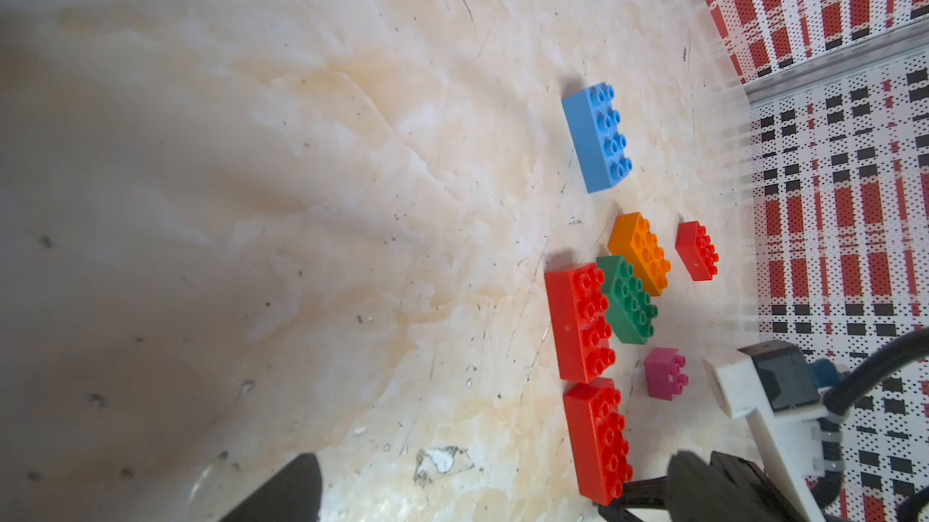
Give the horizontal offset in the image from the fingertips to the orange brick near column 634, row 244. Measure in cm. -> 11 cm right
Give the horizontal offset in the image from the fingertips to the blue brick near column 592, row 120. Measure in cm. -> 7 cm right
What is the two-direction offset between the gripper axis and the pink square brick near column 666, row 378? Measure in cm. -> 14 cm right / 12 cm down
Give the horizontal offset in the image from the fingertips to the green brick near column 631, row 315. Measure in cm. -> 10 cm right
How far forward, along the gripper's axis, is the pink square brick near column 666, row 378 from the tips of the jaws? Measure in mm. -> roughly 166 mm
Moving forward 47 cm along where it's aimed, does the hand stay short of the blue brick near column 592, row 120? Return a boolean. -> false
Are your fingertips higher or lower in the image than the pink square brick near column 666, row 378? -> lower
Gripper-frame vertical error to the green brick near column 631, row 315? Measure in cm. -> 5 cm down
